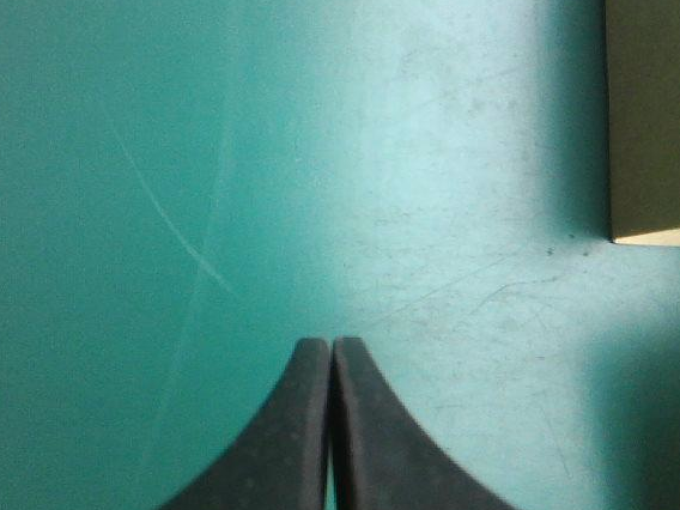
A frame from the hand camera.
How far is the spot at (665, 101) from the point at (158, 275) (meters)?

0.234 m

Quick one: depth of the spot at (665, 101) (meters)?

0.243 m

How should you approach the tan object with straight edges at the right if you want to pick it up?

Move right until more of it is in view, then line your fingers up with its straight sides before closing them.

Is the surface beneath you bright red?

No, it's green-teal.

The point at (607, 362) is less than 0.58 m from camera, true?

yes

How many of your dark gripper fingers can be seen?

Two fingers.

